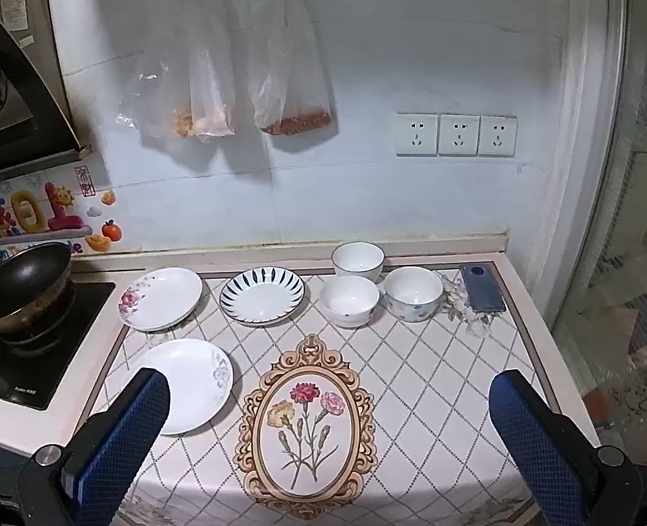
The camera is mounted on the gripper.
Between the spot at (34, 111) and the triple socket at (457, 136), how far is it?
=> 0.877 m
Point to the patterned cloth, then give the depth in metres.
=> (432, 400), 0.584 m
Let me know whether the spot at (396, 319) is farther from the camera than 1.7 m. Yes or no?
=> No
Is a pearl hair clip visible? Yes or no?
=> No
